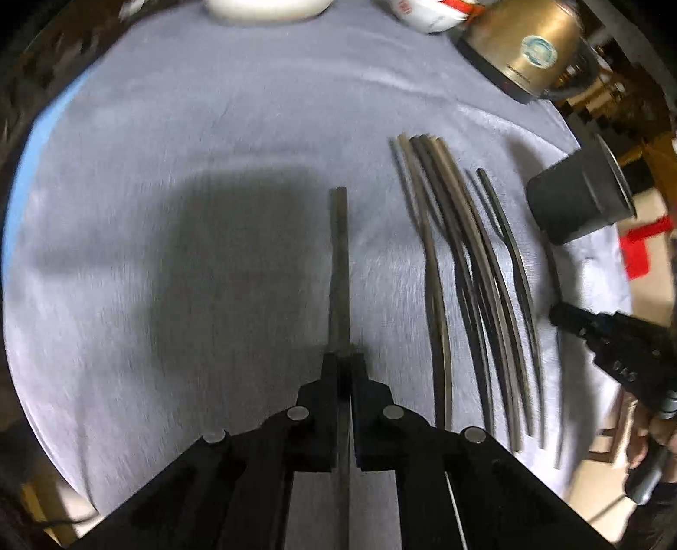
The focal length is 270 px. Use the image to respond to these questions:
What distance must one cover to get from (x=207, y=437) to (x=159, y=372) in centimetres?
5.0

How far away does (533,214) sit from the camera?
6.98 inches

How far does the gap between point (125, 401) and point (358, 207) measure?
0.487ft

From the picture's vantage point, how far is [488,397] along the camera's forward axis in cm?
12.1

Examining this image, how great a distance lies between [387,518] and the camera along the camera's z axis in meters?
0.097

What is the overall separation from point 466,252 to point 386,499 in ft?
0.470

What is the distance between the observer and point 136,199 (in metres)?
0.104

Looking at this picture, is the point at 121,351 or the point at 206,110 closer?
the point at 121,351

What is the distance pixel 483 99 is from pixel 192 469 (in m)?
0.350

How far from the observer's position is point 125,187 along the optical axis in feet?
0.340

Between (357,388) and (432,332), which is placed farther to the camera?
(432,332)

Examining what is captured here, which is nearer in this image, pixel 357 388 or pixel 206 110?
pixel 357 388

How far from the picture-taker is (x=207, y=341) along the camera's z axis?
100 millimetres

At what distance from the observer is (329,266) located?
0.397ft

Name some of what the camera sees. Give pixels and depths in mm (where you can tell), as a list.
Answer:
- brass kettle (526, 42)
- cup (577, 198)
- cloth (188, 125): 121 mm
- dark chopstick (339, 264): 122 mm

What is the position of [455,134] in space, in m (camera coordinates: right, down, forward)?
(0.090, -0.111, 0.172)

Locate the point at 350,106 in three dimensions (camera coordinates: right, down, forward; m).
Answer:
(0.008, -0.112, 0.151)

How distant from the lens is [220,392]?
96 millimetres
